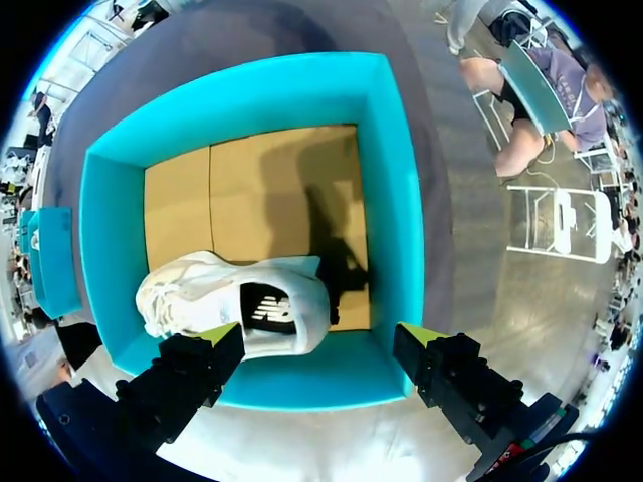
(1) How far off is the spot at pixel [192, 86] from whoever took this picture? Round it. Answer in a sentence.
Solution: It's roughly 12 cm from the lens.
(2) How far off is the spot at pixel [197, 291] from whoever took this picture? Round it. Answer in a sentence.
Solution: It's roughly 17 cm from the lens.
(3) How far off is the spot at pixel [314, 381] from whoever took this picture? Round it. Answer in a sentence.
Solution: It's roughly 18 cm from the lens.
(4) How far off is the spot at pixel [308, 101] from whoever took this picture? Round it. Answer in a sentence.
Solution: It's roughly 19 cm from the lens.
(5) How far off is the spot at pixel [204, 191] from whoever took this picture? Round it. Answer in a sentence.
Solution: It's roughly 26 cm from the lens.
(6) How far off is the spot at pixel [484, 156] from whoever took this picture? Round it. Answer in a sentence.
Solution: It's roughly 26 cm from the lens.
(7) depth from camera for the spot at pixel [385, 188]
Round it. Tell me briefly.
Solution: Roughly 18 cm from the viewpoint.
